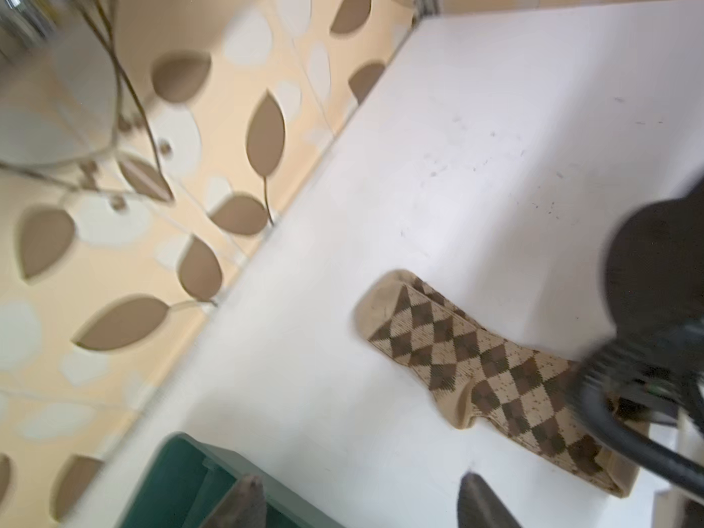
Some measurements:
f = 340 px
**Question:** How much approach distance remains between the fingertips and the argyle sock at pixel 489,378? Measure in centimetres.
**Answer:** 19.9 centimetres.

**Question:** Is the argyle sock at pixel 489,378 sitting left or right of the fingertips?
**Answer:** Right.

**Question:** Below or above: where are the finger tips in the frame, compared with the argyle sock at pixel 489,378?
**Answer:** Below.

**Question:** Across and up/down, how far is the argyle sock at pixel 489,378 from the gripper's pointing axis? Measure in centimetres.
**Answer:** 12.7 centimetres to the right / 12.2 centimetres down.

